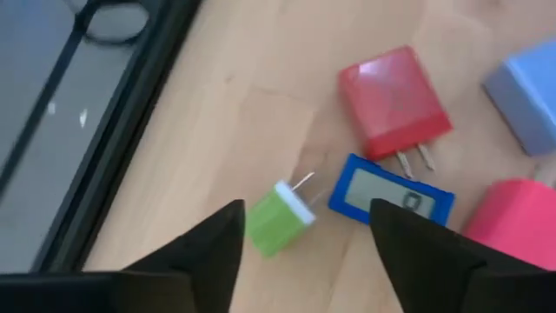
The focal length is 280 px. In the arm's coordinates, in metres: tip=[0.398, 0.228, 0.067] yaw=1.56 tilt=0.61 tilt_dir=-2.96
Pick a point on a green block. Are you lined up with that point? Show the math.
Green block: pixel (278, 217)
Going straight down, the gripper lands at: (309, 214)
Error right in the picture ~ -0.016 m
Error up in the picture ~ -0.001 m
Picture right, in the arm's axes = (cos(yaw), sin(yaw)) = (cos(1.56), sin(1.56)) = (0.011, 1.000)
Picture up, in the arm's axes = (-sin(yaw), cos(yaw)) = (-1.000, 0.011)
Move = error right * picture right + error up * picture up = -0.016 * (0.011, 1.000) + (-0.001) * (-1.000, 0.011) = (0.001, -0.016) m
Target = tip + move = (0.398, 0.228) + (0.001, -0.016) = (0.399, 0.212) m
Distance to move = sqrt(0.001**2 + (-0.016)**2) = 0.016 m
Lined up (within 0.02 m)? 0.016 < 0.02, so yes
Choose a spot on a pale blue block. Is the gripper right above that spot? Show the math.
Pale blue block: pixel (526, 87)
Going straight down, the gripper lands at: (309, 214)
Error right in the picture ~ 0.116 m
Error up in the picture ~ 0.065 m
Picture right, in the arm's axes = (cos(yaw), sin(yaw)) = (cos(1.56), sin(1.56)) = (0.011, 1.000)
Picture up, in the arm's axes = (-sin(yaw), cos(yaw)) = (-1.000, 0.011)
Move = error right * picture right + error up * picture up = 0.116 * (0.011, 1.000) + 0.065 * (-1.000, 0.011) = (-0.064, 0.117) m
Target = tip + move = (0.398, 0.228) + (-0.064, 0.117) = (0.334, 0.345) m
Distance to move = sqrt((-0.064)**2 + 0.117**2) = 0.133 m
Lined up (within 0.02 m)? 0.133 >= 0.02, so no
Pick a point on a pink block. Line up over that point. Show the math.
Pink block: pixel (512, 222)
Going straight down, the gripper lands at: (309, 214)
Error right in the picture ~ 0.094 m
Error up in the picture ~ -0.005 m
Picture right, in the arm's axes = (cos(yaw), sin(yaw)) = (cos(1.56), sin(1.56)) = (0.011, 1.000)
Picture up, in the arm's axes = (-sin(yaw), cos(yaw)) = (-1.000, 0.011)
Move = error right * picture right + error up * picture up = 0.094 * (0.011, 1.000) + (-0.005) * (-1.000, 0.011) = (0.006, 0.094) m
Target = tip + move = (0.398, 0.228) + (0.006, 0.094) = (0.404, 0.322) m
Distance to move = sqrt(0.006**2 + 0.094**2) = 0.094 m
Lined up before the move (within 0.02 m)? 0.094 >= 0.02, so no
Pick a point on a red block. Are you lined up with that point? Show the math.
Red block: pixel (393, 100)
Going straight down, the gripper lands at: (309, 214)
Error right in the picture ~ 0.046 m
Error up in the picture ~ 0.060 m
Picture right, in the arm's axes = (cos(yaw), sin(yaw)) = (cos(1.56), sin(1.56)) = (0.011, 1.000)
Picture up, in the arm's axes = (-sin(yaw), cos(yaw)) = (-1.000, 0.011)
Move = error right * picture right + error up * picture up = 0.046 * (0.011, 1.000) + 0.060 * (-1.000, 0.011) = (-0.059, 0.047) m
Target = tip + move = (0.398, 0.228) + (-0.059, 0.047) = (0.339, 0.275) m
Distance to move = sqrt((-0.059)**2 + 0.047**2) = 0.075 m
Lined up (within 0.02 m)? 0.075 >= 0.02, so no
